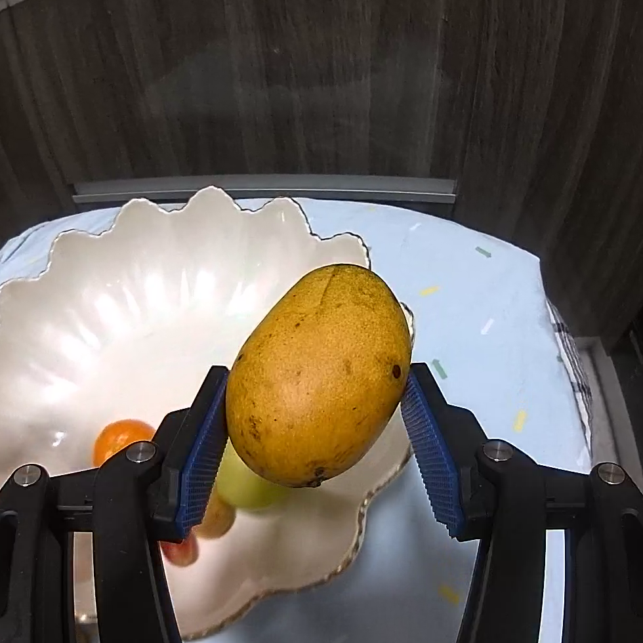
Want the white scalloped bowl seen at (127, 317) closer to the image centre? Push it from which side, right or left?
left
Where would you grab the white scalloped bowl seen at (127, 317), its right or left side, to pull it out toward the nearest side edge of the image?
left
